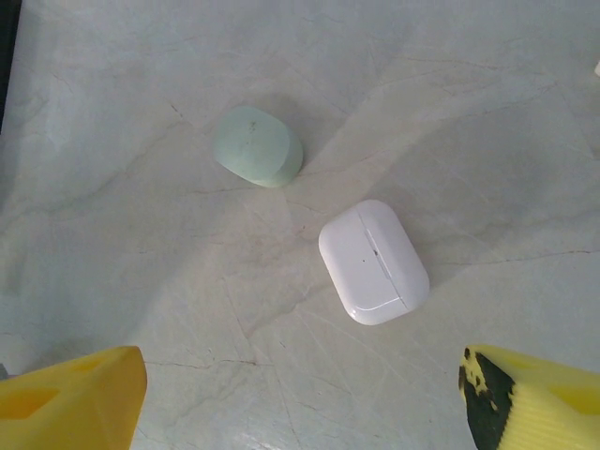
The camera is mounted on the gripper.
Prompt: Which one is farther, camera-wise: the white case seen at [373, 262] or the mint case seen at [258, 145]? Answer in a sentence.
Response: Ranking the white case seen at [373, 262] and the mint case seen at [258, 145] by depth, the farther comes out as the mint case.

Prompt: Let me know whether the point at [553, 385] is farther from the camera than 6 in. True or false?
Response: false

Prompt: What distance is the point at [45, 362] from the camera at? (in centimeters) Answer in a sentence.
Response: The camera is separated from the point at [45, 362] by 32.0 cm.

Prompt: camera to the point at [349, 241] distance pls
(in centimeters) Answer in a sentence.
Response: The z-distance from the camera to the point at [349, 241] is 18.4 cm.

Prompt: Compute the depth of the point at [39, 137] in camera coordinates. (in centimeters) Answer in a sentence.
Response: The z-distance from the camera to the point at [39, 137] is 37.6 cm.

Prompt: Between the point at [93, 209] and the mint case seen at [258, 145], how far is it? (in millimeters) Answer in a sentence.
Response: The vector from the mint case seen at [258, 145] to the point at [93, 209] has a length of 190 mm.

